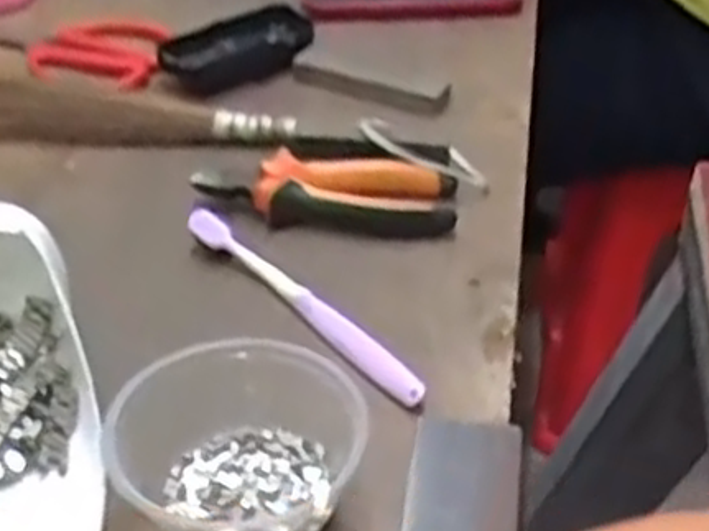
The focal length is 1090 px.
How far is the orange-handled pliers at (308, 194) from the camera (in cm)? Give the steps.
Edge pixels: (191, 182), (454, 204)
True size across the view ~ 15.4 cm
Apparent size = sqrt((454 - 191)**2 + (204 - 182)**2) = 264 px
Distance = focal length * true size / apparent size = 1090 * 15.4 / 264 = 63.6 cm
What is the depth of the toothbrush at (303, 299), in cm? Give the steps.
Edge pixels: (191, 213), (423, 402)
True size across the view ~ 15.8 cm
Apparent size = sqrt((423 - 191)**2 + (402 - 213)**2) = 299 px
Distance = focal length * true size / apparent size = 1090 * 15.8 / 299 = 57.6 cm
